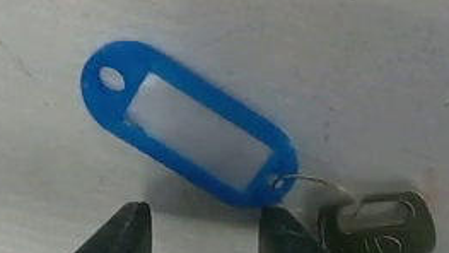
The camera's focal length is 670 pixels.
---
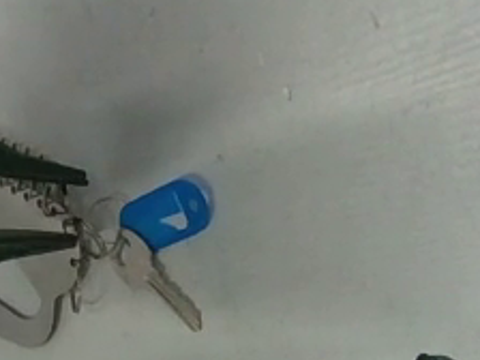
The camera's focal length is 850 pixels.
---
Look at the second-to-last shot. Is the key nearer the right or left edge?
right
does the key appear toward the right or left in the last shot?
left
